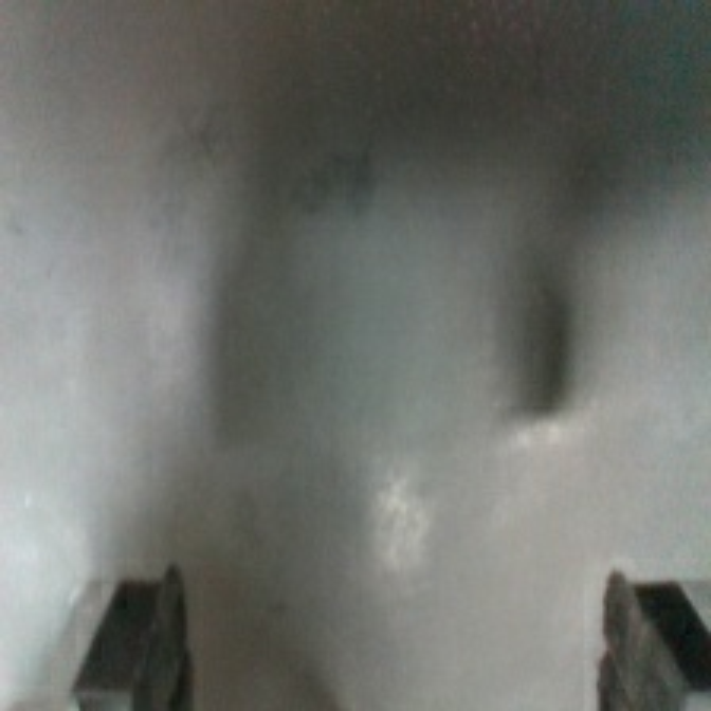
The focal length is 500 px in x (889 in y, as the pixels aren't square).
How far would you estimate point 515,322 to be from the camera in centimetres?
9.5

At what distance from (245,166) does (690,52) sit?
0.076 meters

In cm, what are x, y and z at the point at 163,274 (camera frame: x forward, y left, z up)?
(9.2, 3.6, 0.8)

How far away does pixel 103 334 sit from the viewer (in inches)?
3.75

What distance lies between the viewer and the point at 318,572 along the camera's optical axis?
10.9cm

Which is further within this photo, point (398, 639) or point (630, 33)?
point (398, 639)

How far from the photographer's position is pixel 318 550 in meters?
0.107

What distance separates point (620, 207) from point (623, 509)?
37mm

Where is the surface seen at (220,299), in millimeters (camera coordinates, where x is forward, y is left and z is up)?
(94, 26, 5)

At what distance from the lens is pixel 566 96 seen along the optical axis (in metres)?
0.086

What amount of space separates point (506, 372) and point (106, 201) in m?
0.076

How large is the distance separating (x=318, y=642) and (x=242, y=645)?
1.7 cm

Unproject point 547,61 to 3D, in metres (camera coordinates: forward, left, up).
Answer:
(0.084, -0.031, 0.027)

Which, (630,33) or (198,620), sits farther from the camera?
(198,620)

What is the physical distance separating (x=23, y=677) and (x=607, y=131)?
139 mm

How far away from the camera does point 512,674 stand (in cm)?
11.6

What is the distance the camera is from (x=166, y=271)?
0.303 ft

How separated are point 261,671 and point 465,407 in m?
0.058

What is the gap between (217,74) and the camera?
84 millimetres

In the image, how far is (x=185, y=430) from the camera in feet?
0.329

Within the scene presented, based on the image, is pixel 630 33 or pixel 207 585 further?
pixel 207 585
